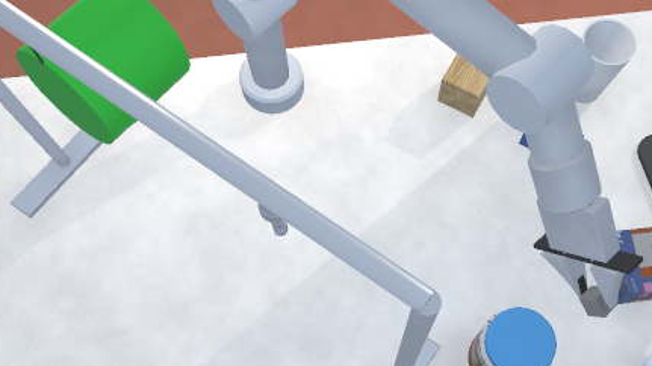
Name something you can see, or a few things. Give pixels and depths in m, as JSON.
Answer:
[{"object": "box", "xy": [651, 271], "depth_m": 0.777}, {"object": "cup", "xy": [610, 49], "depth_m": 0.892}, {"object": "block", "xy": [463, 86], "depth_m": 0.887}]

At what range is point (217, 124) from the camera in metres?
0.940

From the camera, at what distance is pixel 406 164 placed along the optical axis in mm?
905

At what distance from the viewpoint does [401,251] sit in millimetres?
855

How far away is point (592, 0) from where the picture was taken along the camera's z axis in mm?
1931

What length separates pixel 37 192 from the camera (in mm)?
896

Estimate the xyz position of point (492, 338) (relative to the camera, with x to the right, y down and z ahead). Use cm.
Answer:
(17.4, 16.1, 69.5)

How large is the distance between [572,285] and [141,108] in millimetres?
470

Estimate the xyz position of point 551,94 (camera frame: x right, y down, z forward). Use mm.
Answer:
(184, -72, 558)

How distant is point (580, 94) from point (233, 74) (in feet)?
1.532

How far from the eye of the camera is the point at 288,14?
6.384 feet

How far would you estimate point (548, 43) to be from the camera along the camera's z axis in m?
0.572

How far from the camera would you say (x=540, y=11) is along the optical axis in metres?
1.923
